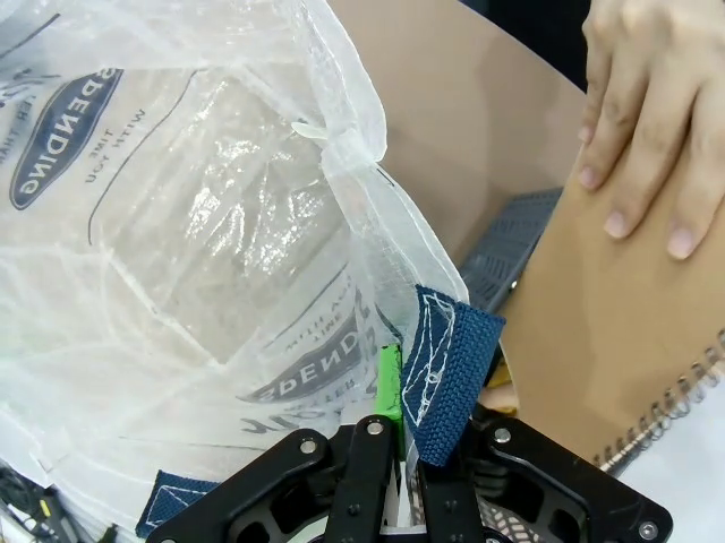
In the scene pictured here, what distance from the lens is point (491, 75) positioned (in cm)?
35.6

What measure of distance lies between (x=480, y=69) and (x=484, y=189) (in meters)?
0.122

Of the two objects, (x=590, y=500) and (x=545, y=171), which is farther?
(x=545, y=171)

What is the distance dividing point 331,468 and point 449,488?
2.8 centimetres

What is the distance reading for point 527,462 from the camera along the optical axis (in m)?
0.082

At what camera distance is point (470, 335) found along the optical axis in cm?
9.7

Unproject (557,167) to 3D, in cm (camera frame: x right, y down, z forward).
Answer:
(19.8, -11.3, 36.3)

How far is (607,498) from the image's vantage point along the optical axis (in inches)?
2.60

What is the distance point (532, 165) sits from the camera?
365 millimetres

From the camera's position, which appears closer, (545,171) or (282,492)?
(282,492)

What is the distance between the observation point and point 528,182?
1.205ft

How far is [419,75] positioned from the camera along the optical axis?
0.361 m

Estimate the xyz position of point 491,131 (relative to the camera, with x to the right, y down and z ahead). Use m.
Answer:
(0.128, -0.144, 0.364)

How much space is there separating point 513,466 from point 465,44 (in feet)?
1.295

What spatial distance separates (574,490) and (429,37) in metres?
0.404

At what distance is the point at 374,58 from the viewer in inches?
14.23

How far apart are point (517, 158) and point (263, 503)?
1.228ft

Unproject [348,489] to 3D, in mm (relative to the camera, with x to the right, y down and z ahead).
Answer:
(-2, 44, 80)

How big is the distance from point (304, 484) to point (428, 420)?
0.106ft

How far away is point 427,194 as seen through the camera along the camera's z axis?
37.4 centimetres
